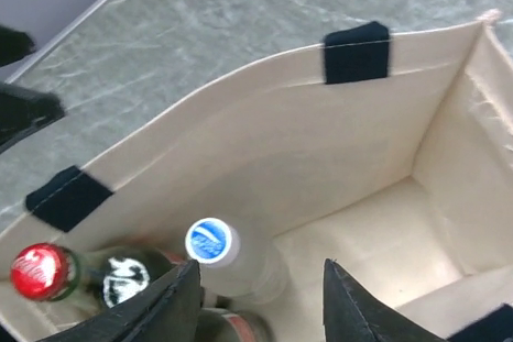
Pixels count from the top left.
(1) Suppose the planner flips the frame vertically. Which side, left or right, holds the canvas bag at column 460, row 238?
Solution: Right.
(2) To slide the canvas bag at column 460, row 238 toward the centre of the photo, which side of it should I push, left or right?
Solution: Right.
